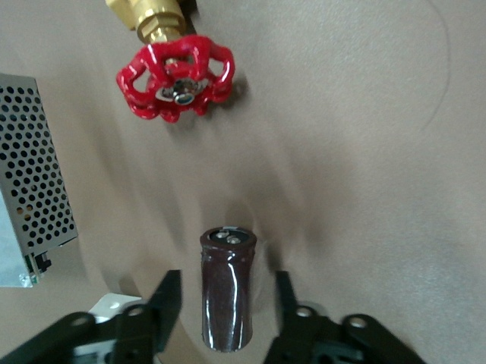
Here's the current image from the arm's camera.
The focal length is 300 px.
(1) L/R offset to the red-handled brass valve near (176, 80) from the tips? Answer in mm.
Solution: 17 to the left
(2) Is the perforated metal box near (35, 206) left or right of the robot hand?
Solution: left
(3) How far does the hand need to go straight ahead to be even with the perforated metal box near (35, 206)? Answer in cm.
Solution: 1.7
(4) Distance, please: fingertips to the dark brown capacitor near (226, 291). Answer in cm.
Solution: 1.7
